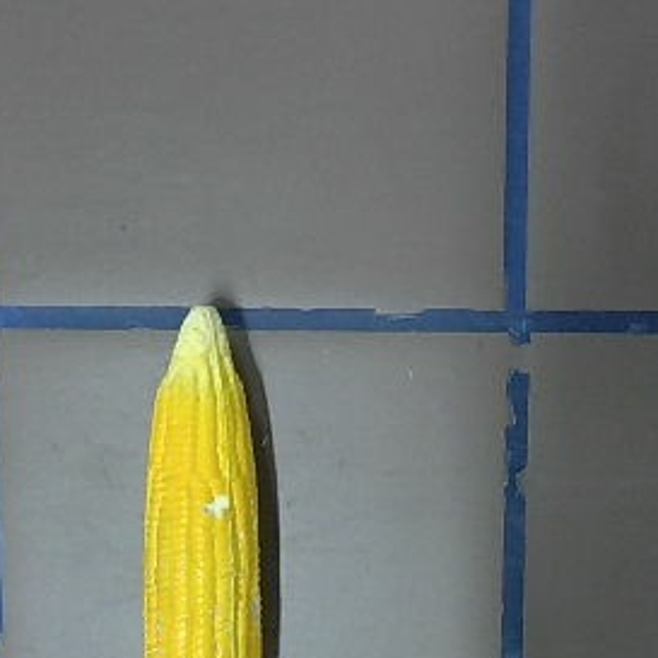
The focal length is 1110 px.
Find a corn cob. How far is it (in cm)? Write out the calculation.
Position in the image: (198, 514)
Opposite edges: (145, 521), (256, 521)
Size in the image = 256 − 145 = 111 px
Actual size ≈ 4.7 cm
Depth = focal length × actual size ÷ size in the image = 1110 × 4.7 ÷ 111 = 47.0 cm
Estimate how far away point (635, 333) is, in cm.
48.8
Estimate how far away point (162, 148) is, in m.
0.484
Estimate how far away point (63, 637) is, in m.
0.519
